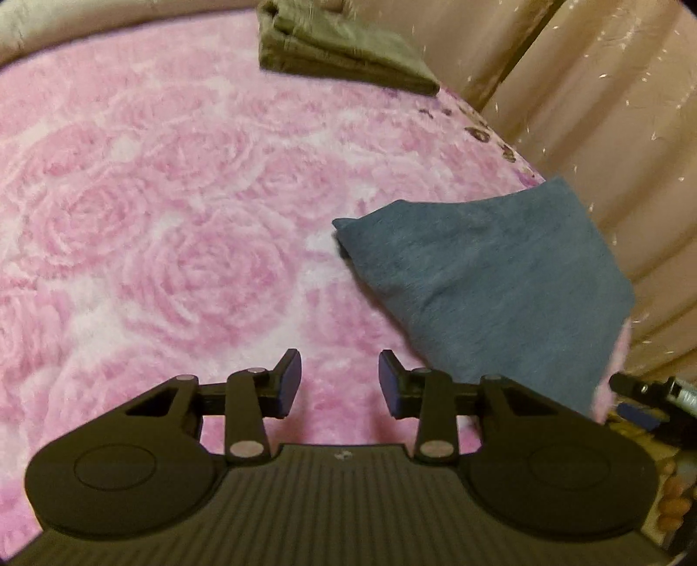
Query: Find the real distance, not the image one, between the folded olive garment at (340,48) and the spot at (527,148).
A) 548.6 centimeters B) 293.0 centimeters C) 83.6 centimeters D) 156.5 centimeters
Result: C
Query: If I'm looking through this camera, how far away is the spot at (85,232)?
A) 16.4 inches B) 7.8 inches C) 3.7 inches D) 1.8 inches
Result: B
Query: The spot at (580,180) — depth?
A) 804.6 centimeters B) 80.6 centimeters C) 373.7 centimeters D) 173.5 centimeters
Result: B
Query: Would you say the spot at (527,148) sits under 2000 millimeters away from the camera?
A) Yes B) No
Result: A
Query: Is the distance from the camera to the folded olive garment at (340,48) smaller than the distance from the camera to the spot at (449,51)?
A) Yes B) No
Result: A
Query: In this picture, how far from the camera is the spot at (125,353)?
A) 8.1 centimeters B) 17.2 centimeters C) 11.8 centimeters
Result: B
